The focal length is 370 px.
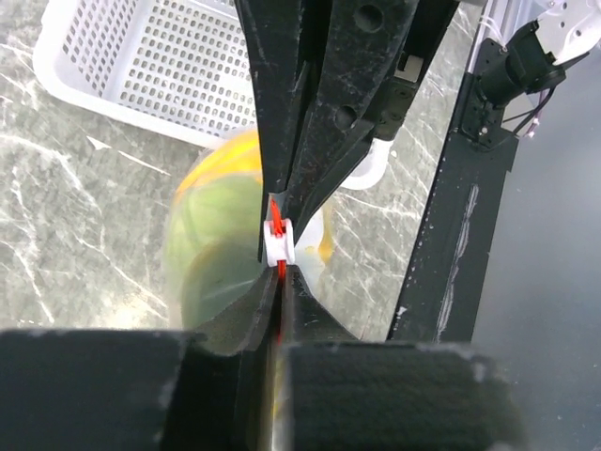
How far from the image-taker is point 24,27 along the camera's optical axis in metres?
0.414

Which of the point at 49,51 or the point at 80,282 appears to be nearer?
the point at 49,51

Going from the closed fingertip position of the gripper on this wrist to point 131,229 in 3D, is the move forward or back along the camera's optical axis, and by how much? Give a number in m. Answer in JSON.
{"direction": "forward", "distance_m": 0.260}

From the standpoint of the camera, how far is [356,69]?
10.9 centimetres

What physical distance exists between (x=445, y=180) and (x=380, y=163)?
0.654ft

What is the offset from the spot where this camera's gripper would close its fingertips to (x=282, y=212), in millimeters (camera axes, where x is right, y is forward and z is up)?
(-1, 0, 24)

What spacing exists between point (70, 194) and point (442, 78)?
0.556m

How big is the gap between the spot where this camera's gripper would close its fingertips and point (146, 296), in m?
0.305

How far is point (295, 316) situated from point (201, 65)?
45.3 cm

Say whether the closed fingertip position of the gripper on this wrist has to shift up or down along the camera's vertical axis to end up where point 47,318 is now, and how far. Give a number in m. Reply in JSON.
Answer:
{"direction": "down", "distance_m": 0.075}

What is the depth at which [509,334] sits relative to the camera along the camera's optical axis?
0.533 meters

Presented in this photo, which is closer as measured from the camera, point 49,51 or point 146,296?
point 49,51

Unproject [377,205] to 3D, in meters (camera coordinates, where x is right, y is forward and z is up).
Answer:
(0.108, 0.510, 0.031)

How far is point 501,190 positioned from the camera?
1.896ft

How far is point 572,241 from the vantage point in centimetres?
60.5

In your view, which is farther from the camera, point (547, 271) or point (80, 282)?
point (547, 271)

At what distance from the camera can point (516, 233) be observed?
22.49 inches

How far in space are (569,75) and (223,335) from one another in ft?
2.806

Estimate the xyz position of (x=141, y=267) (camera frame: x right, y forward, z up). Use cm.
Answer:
(-17.5, 40.5, -4.4)

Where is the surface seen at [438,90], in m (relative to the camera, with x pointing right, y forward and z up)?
(0.221, 0.581, 0.218)

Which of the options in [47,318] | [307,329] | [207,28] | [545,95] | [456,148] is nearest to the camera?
[307,329]

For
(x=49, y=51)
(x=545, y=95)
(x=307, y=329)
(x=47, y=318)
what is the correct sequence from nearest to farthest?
(x=307, y=329), (x=49, y=51), (x=47, y=318), (x=545, y=95)

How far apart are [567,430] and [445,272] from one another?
0.982ft

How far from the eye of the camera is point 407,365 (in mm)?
32

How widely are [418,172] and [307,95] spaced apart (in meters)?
0.450

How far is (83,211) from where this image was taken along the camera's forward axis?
39.8 centimetres

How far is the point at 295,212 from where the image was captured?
0.148 meters
